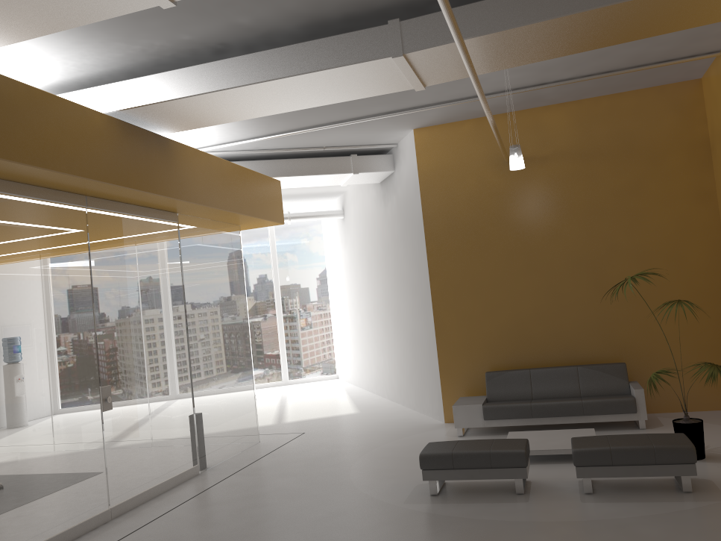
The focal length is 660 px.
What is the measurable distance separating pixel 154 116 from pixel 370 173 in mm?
4995

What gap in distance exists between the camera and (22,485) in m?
5.60

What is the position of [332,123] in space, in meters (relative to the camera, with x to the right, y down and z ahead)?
(-0.40, -2.10, 9.43)

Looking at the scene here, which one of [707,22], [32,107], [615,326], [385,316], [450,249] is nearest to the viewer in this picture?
[32,107]

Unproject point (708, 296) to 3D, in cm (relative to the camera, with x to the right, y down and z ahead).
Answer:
(471, 35, 897)

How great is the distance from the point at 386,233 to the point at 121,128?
6.22 m

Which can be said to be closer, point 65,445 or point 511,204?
point 65,445

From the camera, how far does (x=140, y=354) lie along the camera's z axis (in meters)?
7.37

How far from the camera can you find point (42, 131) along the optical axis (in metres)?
5.58

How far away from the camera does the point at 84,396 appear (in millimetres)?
6442

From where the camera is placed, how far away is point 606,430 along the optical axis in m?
8.40

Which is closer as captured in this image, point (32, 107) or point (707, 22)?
point (32, 107)

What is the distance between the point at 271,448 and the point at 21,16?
650cm

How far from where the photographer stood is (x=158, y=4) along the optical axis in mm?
4569

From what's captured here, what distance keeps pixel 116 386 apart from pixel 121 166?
7.49 ft

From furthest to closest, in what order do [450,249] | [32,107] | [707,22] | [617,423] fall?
[450,249], [617,423], [707,22], [32,107]

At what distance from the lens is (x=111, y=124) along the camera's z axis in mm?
6507

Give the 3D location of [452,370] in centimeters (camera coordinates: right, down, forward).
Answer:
(138, 150, 993)

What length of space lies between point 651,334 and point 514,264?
2.09 m

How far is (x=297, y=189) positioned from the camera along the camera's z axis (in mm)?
14158

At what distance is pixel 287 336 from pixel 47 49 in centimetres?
1214

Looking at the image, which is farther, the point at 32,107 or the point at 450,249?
the point at 450,249

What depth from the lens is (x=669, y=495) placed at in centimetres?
568
